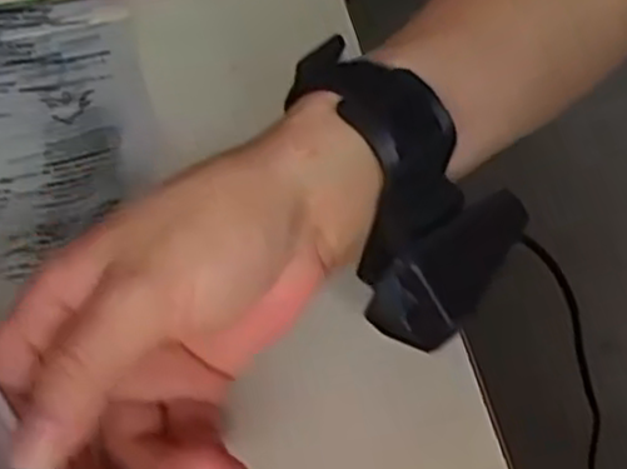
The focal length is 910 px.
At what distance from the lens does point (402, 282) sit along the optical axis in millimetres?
287

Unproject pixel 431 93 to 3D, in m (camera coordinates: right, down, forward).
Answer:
(0.040, -0.048, 0.308)

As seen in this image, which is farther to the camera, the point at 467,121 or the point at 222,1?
the point at 222,1

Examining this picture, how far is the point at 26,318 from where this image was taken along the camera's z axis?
27.0cm

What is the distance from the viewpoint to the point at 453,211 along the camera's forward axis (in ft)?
1.011

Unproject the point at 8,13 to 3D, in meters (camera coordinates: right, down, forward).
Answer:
(-0.171, -0.124, 0.503)

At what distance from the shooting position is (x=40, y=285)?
0.891 ft

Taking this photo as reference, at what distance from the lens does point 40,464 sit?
244mm

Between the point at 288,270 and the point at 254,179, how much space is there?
0.031 meters

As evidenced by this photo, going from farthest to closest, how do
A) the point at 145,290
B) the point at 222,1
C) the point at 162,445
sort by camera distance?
the point at 222,1 → the point at 162,445 → the point at 145,290

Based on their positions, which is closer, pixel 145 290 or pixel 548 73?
pixel 145 290

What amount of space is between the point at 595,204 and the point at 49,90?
831 mm

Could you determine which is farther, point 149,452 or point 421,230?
point 421,230

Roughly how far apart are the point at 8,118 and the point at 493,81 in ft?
0.779

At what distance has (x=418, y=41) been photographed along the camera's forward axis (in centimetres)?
31.6

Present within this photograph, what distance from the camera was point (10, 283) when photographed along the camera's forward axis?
359 mm

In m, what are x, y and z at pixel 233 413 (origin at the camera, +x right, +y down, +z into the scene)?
(-0.027, 0.061, 0.313)

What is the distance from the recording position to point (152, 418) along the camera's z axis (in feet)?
0.927

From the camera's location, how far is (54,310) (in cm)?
26.8

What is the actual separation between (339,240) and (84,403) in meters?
0.096

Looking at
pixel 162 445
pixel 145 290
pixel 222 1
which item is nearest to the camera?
pixel 145 290

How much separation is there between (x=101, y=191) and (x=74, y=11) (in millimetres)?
157

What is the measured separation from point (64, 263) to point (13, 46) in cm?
26.1
